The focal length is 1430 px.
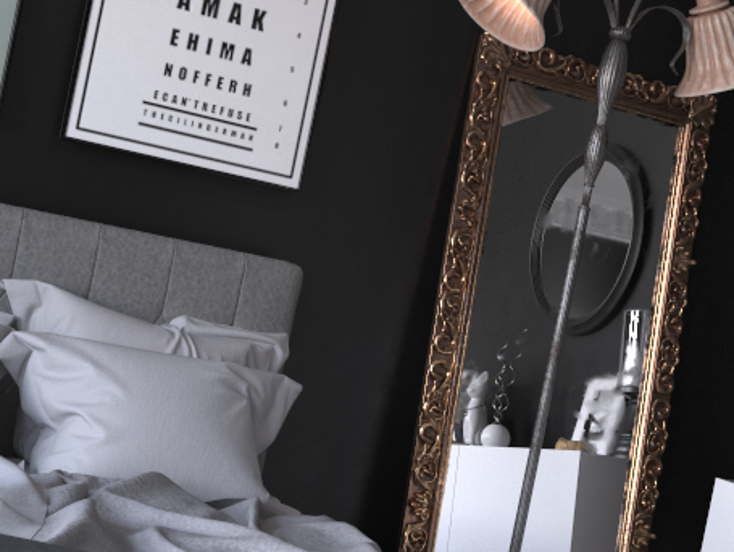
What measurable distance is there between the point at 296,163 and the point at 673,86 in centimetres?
148

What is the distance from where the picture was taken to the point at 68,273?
4.13m

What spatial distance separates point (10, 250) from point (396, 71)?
1.42 m

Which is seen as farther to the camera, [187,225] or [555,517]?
[555,517]

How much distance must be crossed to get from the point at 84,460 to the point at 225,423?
40 cm

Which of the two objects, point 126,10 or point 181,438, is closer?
point 181,438

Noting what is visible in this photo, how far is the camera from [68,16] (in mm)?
4235

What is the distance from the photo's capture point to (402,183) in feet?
15.6

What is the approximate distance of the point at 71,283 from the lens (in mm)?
4131

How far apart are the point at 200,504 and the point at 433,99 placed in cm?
193

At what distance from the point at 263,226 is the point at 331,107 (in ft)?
1.47

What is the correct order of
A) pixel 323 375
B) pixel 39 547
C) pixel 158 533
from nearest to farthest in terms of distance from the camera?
pixel 39 547 → pixel 158 533 → pixel 323 375

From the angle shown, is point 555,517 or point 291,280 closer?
point 291,280

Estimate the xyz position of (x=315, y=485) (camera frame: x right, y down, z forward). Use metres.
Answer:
(-0.17, 0.69, 4.70)

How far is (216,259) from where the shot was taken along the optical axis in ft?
14.2

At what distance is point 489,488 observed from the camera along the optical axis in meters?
4.80

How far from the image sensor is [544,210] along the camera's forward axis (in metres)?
4.90

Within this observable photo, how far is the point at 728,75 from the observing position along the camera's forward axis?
432 centimetres

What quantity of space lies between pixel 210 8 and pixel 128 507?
1.85 m

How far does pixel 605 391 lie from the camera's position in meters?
5.01

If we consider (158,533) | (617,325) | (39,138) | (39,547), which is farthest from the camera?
(617,325)

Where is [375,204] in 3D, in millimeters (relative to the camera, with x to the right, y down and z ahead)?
(26, -236, 4709)

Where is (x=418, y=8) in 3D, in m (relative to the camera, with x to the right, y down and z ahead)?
(0.17, -0.88, 4.72)
